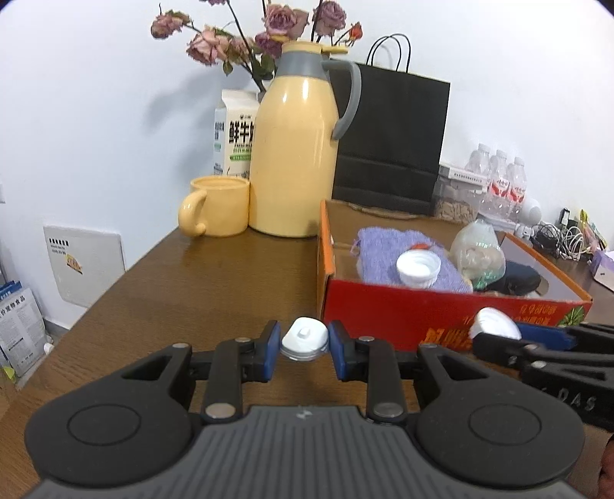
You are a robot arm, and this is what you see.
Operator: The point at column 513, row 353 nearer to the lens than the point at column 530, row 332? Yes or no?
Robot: yes
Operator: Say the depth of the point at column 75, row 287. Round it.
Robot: approx. 0.82 m
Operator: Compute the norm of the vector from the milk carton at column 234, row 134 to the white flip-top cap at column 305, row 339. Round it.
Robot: approx. 0.42 m
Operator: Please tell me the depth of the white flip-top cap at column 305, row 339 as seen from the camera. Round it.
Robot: approx. 0.14 m
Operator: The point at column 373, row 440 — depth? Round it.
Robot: approx. 0.05 m
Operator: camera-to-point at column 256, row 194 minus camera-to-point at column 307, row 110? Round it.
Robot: approx. 0.06 m
